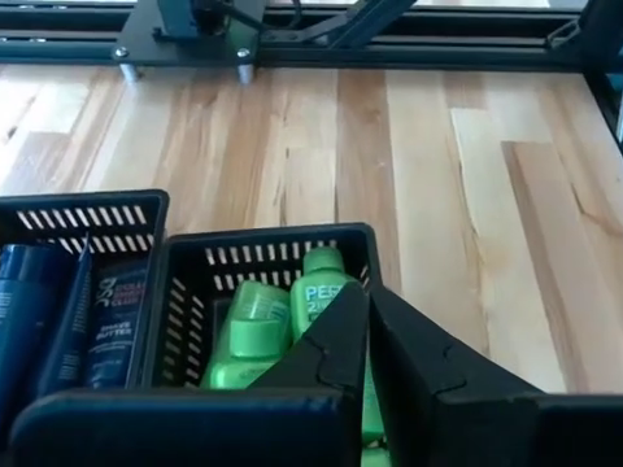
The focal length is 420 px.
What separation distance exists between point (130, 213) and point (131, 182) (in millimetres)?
81

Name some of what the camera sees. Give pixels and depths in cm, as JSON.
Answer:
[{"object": "small bright green bottles", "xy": [248, 339], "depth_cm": 19.7}, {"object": "dark blue tubes", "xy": [18, 311], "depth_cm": 20.2}]

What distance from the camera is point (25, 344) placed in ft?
0.66

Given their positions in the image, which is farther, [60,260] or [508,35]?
[508,35]

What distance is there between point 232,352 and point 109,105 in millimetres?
280

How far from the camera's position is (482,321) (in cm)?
25.4

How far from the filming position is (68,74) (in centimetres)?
39.7

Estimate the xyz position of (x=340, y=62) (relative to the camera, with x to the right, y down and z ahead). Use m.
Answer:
(0.027, -0.159, 0.391)

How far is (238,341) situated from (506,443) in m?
0.17

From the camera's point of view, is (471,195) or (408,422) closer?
(408,422)

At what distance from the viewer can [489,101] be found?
363 millimetres

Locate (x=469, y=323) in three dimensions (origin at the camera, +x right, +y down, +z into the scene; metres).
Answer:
(0.097, 0.055, 0.253)

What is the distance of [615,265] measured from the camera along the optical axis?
271 millimetres

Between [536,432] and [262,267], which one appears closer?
[536,432]

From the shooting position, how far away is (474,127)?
34.6 centimetres

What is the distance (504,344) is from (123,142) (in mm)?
320

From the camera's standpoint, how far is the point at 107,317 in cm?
23.9

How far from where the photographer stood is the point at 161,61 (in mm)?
360
